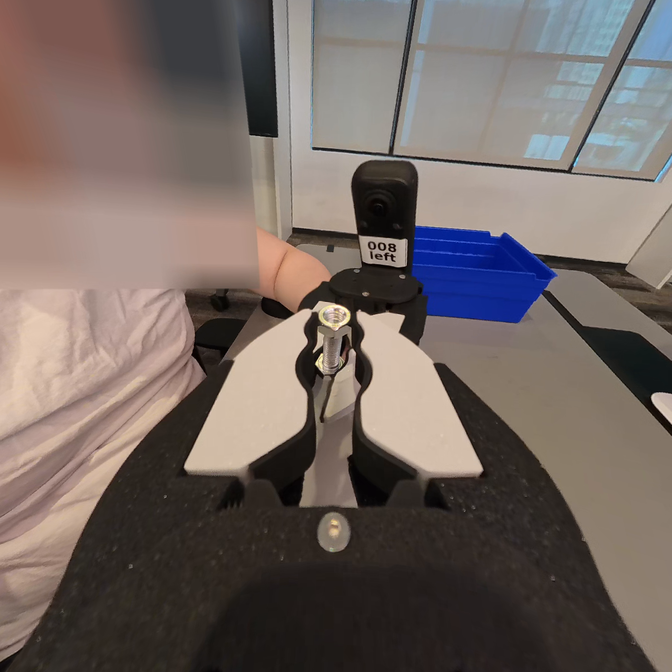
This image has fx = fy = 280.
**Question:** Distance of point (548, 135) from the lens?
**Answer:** 2.324 metres

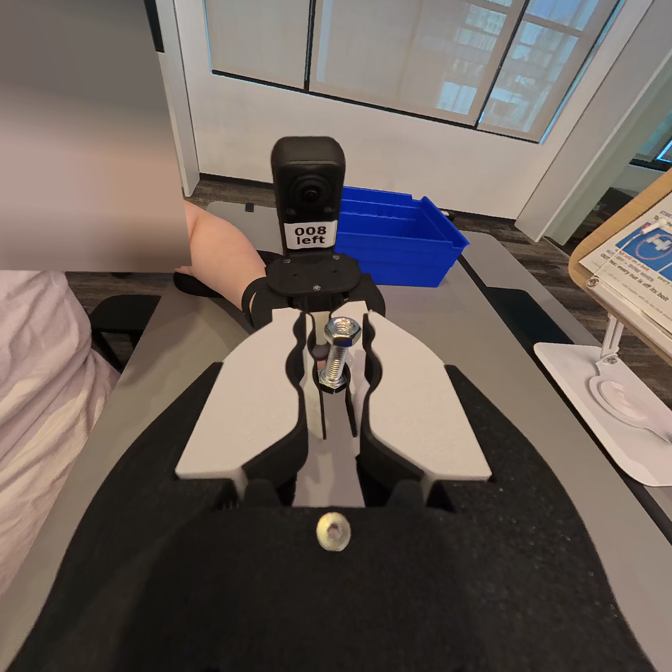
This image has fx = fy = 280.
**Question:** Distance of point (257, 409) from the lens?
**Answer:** 0.076 metres

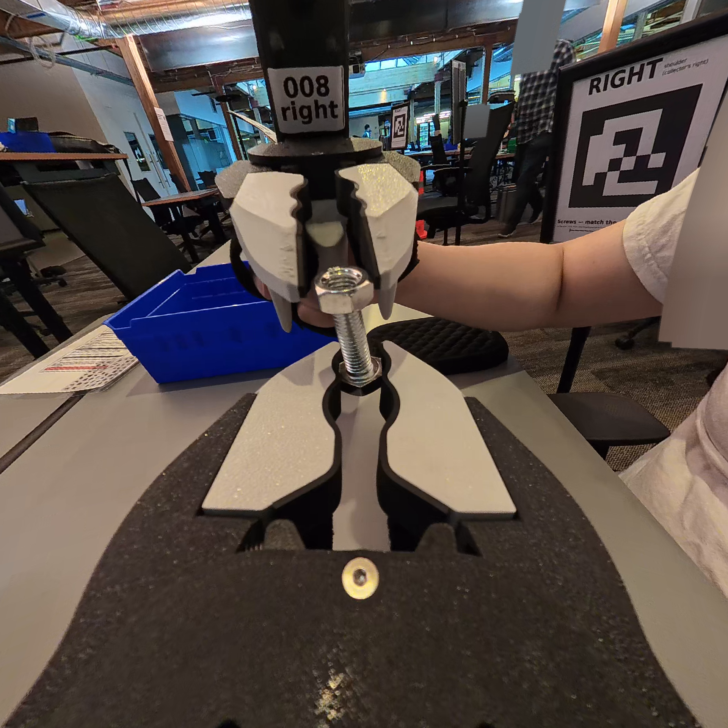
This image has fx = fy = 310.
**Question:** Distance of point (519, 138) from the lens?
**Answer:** 2.947 metres

